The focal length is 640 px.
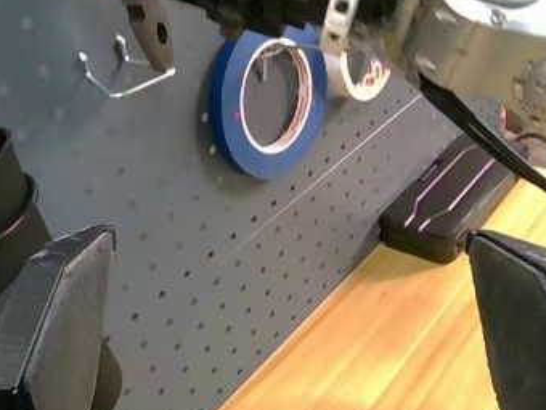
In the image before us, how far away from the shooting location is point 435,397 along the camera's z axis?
19.07 inches

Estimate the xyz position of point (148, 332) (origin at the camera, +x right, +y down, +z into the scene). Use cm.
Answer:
(-8.5, 8.6, 42.4)

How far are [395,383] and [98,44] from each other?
1.109 ft

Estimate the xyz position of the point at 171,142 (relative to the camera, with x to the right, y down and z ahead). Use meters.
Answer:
(-0.066, -0.040, 0.400)

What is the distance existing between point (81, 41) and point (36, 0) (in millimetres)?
32

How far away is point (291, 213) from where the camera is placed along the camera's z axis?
520mm

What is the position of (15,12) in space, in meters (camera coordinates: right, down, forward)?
(-0.125, -0.094, 0.302)

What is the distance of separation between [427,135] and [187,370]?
0.370 metres

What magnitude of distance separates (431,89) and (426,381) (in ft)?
0.927

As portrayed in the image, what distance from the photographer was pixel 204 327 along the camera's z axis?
468mm

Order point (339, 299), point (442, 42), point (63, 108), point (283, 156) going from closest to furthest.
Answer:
1. point (442, 42)
2. point (63, 108)
3. point (283, 156)
4. point (339, 299)

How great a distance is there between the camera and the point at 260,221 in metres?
0.491

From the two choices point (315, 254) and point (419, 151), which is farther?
point (419, 151)

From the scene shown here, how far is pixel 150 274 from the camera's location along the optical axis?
413mm

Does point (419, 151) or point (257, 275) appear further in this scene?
point (419, 151)

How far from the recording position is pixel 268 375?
52.9 centimetres

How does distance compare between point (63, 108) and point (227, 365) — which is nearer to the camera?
point (63, 108)

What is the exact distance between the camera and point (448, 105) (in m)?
0.300

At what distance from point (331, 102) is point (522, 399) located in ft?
1.445

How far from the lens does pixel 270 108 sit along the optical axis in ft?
1.526

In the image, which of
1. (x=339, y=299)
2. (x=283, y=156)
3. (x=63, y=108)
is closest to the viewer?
(x=63, y=108)

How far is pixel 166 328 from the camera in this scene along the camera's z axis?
1.433 ft

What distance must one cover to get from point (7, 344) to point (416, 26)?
9.23 inches
